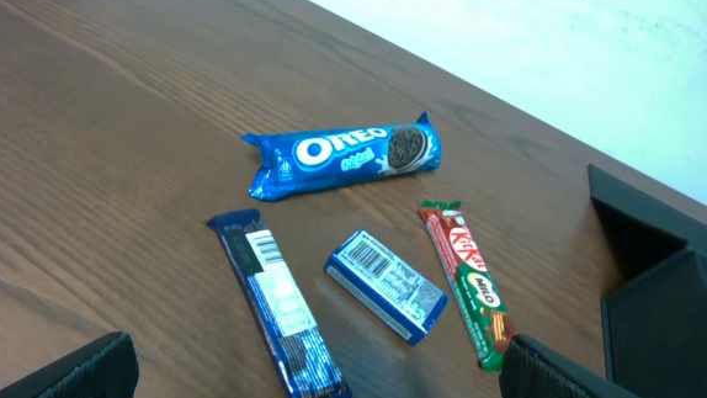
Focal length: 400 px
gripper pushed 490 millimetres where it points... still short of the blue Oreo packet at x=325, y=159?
no

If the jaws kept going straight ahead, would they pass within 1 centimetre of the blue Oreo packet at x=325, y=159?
no

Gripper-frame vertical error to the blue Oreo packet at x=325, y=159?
down 22 millimetres

